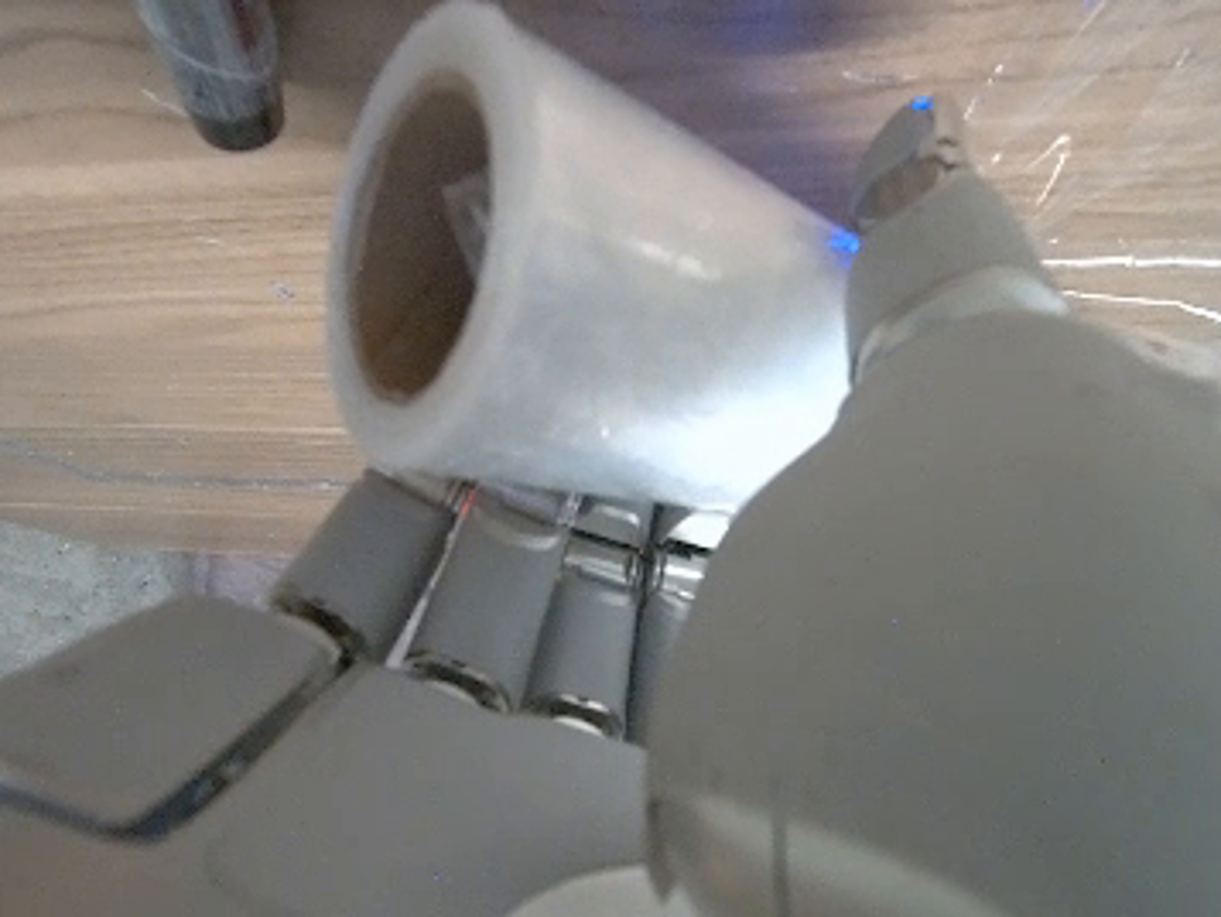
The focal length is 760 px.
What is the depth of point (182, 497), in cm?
52.3
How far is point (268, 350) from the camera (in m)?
0.285
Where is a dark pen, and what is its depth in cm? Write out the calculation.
Position in the image: (196, 5)
Edges: (147, 35), (269, 3)
Size in the image = √((269 − 147)² + (35 − 3)²) = 126 px
Physical size ≈ 2.0 cm
Depth = focal length × physical size / size in the image = 760 × 2.0 / 126 = 12.1 cm
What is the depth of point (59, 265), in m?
0.238
